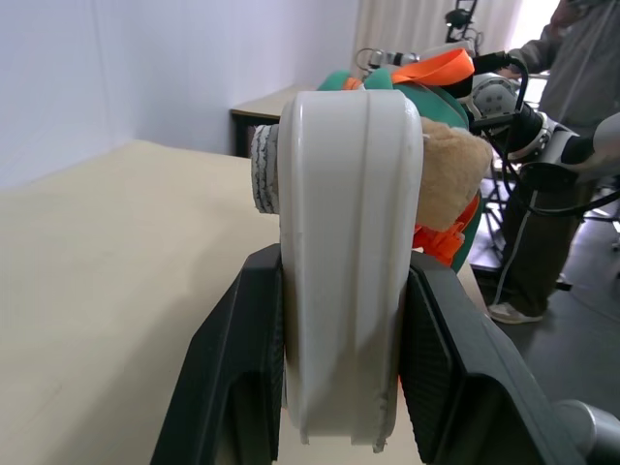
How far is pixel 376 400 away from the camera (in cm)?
7.9

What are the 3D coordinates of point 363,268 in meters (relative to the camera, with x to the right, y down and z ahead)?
(0.010, 0.007, 0.071)

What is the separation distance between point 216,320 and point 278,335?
11 millimetres

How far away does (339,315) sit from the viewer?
74 millimetres

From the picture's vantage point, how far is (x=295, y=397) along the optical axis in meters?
0.082

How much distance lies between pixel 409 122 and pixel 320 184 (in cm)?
2.0

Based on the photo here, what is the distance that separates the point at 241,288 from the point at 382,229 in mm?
28

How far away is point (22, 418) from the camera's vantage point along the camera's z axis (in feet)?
0.809

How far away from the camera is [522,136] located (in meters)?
0.374

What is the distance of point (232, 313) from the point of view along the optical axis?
0.210ft

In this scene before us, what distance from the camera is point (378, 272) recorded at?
0.234 ft

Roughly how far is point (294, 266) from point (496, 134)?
1.216 feet

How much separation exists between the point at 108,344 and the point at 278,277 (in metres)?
0.296

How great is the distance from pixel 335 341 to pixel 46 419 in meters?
0.267

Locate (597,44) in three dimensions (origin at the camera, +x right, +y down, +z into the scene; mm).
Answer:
(710, -470, 945)

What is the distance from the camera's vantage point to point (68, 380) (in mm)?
275

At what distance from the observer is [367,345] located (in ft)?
0.246

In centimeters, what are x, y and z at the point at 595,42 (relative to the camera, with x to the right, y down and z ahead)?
(70.7, -47.5, 94.7)

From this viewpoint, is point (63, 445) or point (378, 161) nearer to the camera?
point (378, 161)

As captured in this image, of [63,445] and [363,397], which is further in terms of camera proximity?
[63,445]
